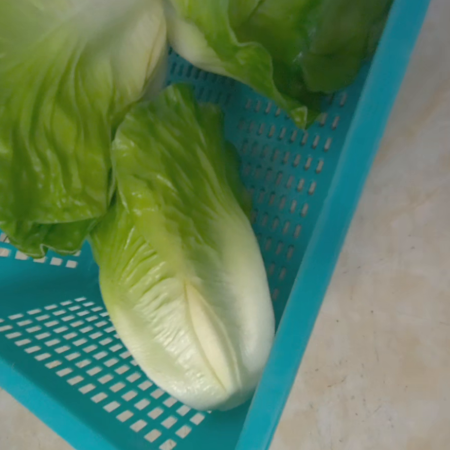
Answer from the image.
- Width of the cabbage located at <184, 283> please.
- 91 mm
- What is the direct line distance between the cabbage located at <184, 283> and the teal basket located at <19, 309>?
- 147 mm
